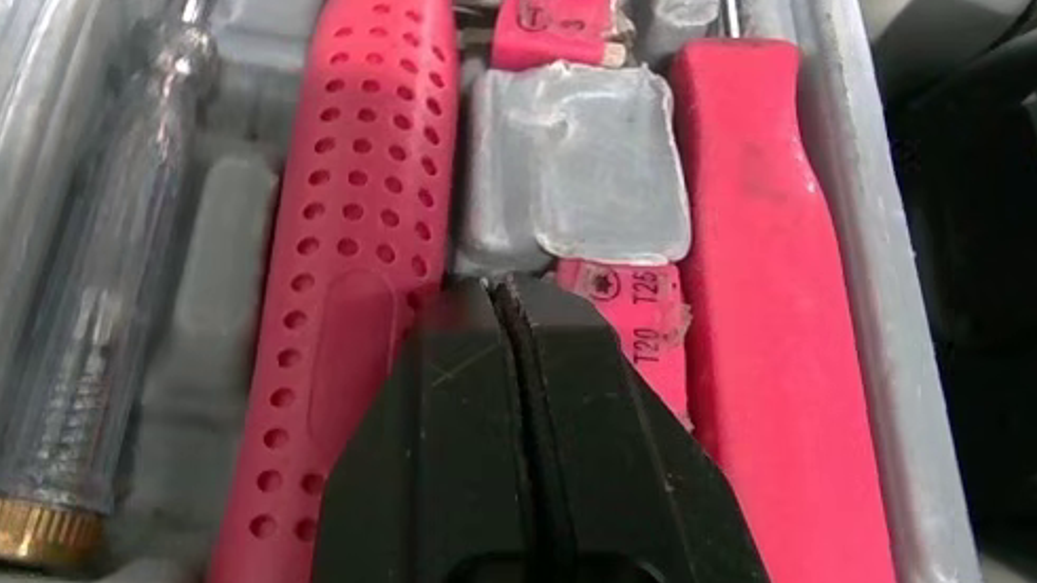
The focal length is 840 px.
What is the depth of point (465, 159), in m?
0.117
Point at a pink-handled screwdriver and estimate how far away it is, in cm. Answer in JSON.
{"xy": [360, 235], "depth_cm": 9.9}
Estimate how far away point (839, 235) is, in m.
0.115
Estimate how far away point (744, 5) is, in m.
0.137
